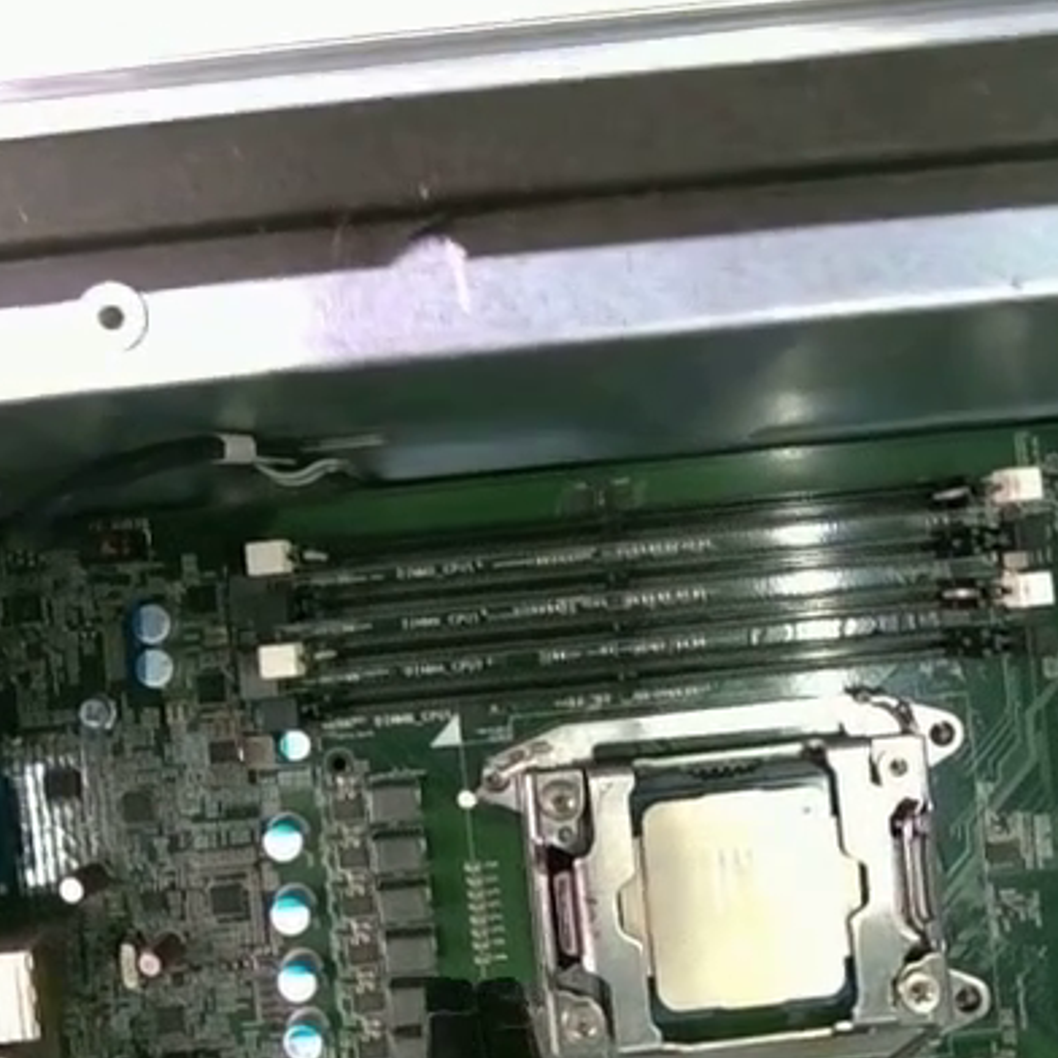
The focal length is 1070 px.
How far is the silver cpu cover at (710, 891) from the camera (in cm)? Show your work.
Real size: about 8.2 cm
Edge pixels: (535, 910), (932, 867)
Apparent size = sqrt((932 - 535)^2 + (910 - 867)^2) = 399 px
Depth = focal length * real size / apparent size = 1070 * 8.2 / 399 = 22.0 cm
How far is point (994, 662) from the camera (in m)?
0.224
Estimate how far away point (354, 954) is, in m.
0.222
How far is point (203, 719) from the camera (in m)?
0.224
